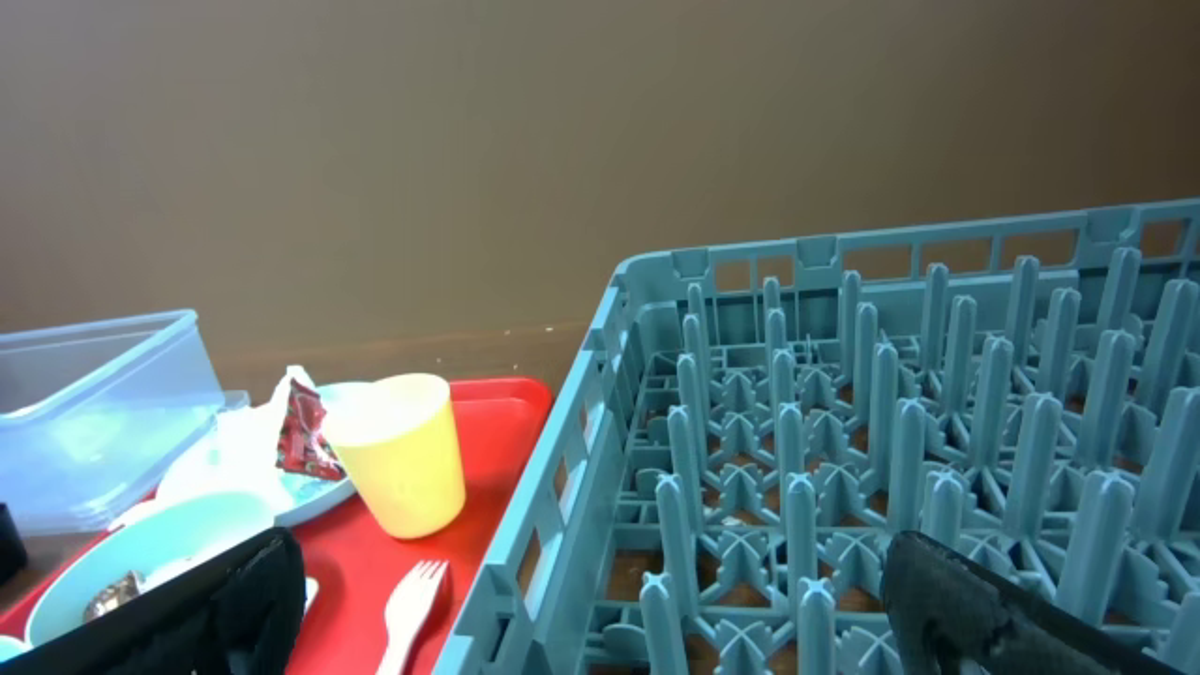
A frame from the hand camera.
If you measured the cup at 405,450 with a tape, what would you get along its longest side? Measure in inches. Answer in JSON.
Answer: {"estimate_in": 4.0}
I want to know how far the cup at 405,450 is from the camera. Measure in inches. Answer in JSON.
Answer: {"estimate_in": 13.5}
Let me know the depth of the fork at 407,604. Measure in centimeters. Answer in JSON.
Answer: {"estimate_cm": 32.1}
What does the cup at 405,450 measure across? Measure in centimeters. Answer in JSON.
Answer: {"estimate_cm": 6.8}
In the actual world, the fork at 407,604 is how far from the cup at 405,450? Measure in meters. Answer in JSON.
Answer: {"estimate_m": 0.081}
